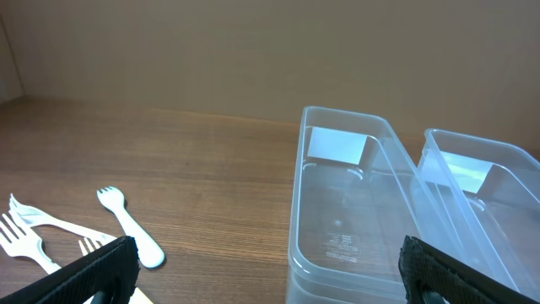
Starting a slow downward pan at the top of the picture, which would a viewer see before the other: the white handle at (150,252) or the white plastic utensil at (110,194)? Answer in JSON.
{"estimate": "the white plastic utensil"}
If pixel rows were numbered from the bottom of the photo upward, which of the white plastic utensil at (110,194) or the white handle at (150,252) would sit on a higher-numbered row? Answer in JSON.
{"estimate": "the white plastic utensil"}
